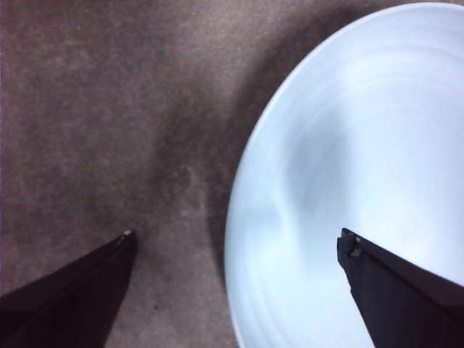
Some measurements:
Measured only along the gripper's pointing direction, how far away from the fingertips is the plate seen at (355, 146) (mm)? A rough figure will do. 38
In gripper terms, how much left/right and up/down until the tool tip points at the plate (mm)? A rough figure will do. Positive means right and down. (57, -29)
